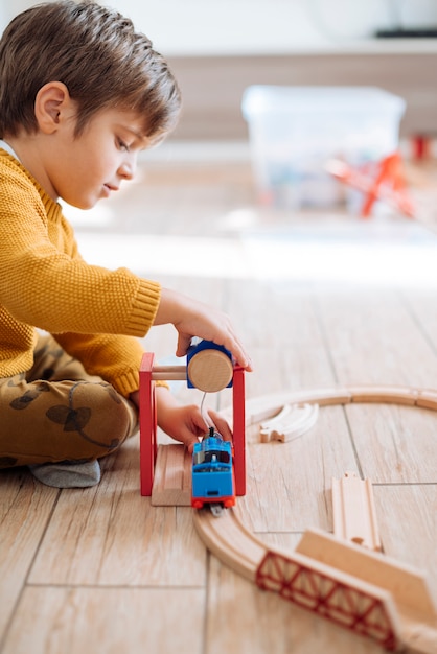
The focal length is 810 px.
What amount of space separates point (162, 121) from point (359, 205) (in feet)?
4.84

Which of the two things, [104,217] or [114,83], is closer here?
[114,83]

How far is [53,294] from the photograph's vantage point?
32.4 inches

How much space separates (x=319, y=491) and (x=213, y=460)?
14 centimetres

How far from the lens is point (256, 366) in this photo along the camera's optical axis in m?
1.30

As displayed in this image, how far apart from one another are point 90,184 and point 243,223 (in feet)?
4.24

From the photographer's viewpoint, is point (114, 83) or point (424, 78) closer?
point (114, 83)

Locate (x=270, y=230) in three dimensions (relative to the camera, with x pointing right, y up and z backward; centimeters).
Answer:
(14, 26, -219)

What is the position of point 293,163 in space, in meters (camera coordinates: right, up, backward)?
(0.23, 0.50, -2.47)

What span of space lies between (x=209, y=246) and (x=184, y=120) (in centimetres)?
123

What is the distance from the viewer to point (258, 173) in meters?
2.56

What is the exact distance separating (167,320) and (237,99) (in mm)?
2360

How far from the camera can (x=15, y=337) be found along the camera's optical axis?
100 centimetres

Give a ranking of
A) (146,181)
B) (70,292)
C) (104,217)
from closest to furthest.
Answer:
(70,292) < (104,217) < (146,181)

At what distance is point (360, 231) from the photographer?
7.11ft

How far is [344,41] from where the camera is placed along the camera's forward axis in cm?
316

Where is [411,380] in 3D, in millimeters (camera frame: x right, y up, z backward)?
(294, -82, -1234)

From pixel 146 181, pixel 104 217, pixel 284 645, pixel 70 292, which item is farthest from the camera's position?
pixel 146 181

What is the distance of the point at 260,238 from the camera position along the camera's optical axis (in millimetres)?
2100

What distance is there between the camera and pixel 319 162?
8.11 feet

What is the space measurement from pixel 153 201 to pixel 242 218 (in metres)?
0.38

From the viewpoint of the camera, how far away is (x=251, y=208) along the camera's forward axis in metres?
2.44
